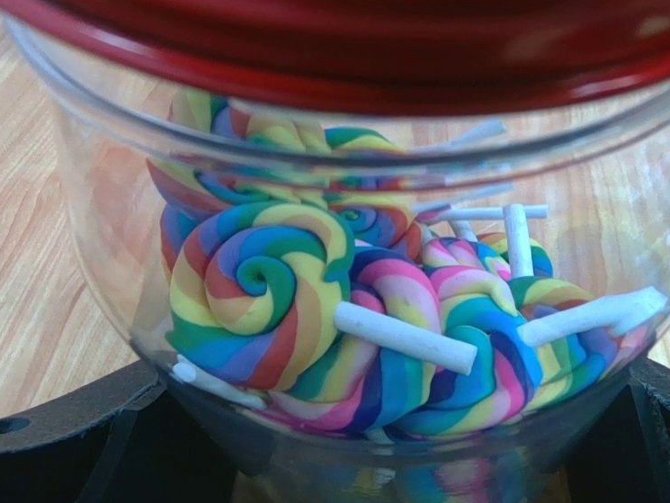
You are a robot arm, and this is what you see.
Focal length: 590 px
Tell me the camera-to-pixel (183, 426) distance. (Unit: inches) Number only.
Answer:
4.0
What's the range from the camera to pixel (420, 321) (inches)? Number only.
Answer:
2.9
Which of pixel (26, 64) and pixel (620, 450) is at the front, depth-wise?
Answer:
pixel (620, 450)
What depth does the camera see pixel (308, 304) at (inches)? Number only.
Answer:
3.0
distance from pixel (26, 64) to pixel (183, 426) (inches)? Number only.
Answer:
7.3
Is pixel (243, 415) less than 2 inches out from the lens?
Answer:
No
